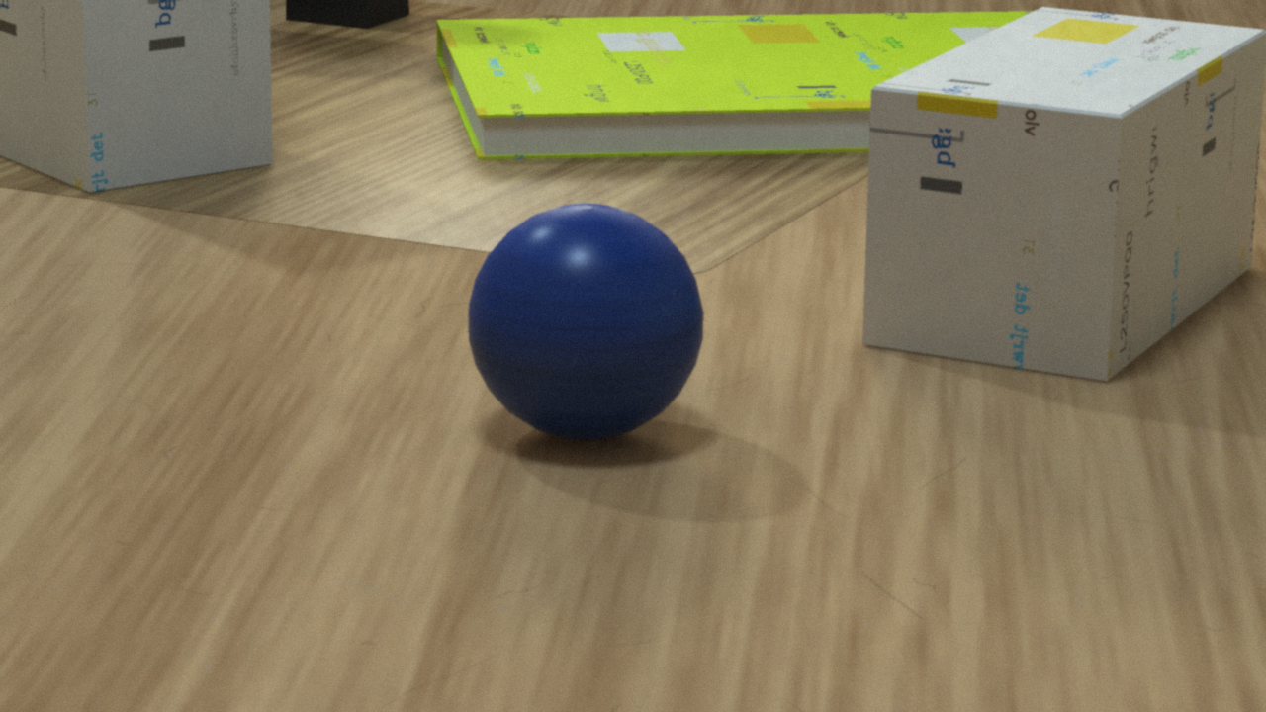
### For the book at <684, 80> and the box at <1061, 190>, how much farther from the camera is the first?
Approximately 11.2in.

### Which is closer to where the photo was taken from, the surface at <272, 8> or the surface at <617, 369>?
It looks like the surface at <617, 369> is nearer.

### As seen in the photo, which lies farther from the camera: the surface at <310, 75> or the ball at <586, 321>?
The surface at <310, 75>, by depth.

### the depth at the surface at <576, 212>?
30.8in or so.

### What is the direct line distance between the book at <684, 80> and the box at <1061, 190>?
I'd say 11.9in.

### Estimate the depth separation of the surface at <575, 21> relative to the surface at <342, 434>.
16.6in farther.

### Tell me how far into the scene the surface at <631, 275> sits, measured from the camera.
Looks like 30.3in.

